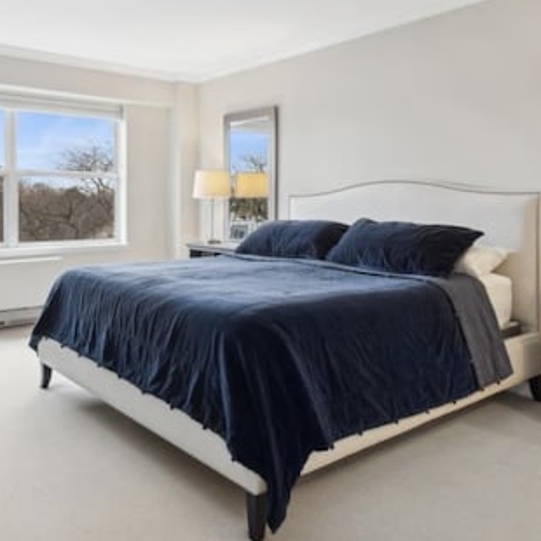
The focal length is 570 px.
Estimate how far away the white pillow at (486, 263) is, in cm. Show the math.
Edge pixels: (458, 260), (506, 260)
True size ≈ 26.5 cm
Size in the image = 506 - 458 = 48 px
Distance from the camera = focal length * true size / size in the image = 570 * 26.5 / 48 = 314.7 cm
